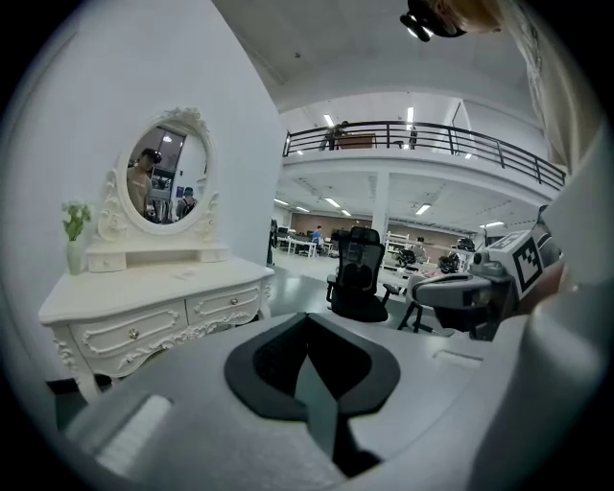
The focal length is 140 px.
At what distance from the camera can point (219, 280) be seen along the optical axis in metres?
0.571

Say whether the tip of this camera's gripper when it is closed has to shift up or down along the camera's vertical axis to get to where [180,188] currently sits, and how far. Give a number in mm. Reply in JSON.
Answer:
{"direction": "up", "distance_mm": 372}

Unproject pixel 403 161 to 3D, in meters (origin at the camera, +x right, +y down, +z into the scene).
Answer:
(1.921, -1.620, 2.327)

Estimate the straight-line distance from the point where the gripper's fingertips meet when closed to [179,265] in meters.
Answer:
0.827

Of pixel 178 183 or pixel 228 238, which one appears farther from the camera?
pixel 228 238

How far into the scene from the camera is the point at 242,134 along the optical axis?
903 mm

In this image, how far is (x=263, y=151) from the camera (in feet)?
3.742

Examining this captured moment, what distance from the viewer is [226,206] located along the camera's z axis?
95.4 cm

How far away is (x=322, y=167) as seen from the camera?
3143 millimetres

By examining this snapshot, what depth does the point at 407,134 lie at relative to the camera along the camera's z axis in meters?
2.490

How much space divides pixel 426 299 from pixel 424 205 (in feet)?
17.000

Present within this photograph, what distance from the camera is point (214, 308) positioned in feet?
1.735

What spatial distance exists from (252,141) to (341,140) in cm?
309.0

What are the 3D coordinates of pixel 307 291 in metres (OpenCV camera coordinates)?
(0.026, 0.874, 2.577)

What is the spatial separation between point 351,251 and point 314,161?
8.583ft

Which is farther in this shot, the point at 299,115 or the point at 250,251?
the point at 299,115

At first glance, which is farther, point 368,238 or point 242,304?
point 368,238

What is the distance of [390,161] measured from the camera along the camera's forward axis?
2439 millimetres

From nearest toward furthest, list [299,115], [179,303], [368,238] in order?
[179,303], [368,238], [299,115]

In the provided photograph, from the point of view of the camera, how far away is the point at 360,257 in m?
1.595

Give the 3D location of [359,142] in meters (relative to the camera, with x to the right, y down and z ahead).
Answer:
(1.276, -2.428, 2.956)

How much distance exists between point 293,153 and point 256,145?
125.42 inches

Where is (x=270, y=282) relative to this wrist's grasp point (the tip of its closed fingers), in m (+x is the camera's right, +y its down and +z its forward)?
(-0.229, 0.187, 0.750)

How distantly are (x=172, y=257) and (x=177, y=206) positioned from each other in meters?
0.291

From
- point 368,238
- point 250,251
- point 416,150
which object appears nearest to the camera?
point 250,251

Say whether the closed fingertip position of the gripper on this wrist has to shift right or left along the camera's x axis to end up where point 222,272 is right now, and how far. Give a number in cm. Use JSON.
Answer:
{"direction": "left", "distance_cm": 42.9}

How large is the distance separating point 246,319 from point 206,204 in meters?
0.723
